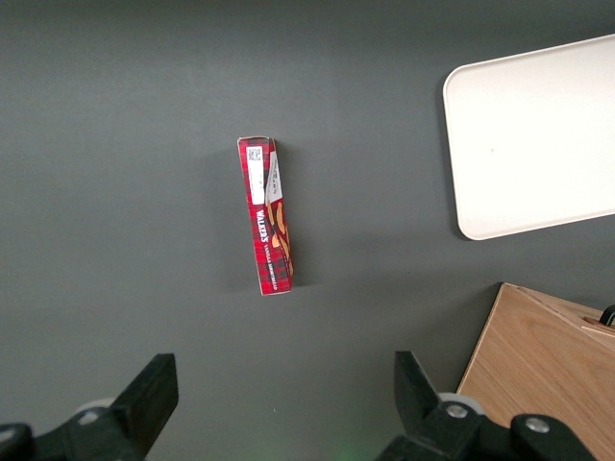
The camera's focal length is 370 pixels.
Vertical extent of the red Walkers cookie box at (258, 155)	10.7 centimeters.
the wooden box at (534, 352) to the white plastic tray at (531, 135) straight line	32.1 centimeters.
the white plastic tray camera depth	56.8 centimeters.
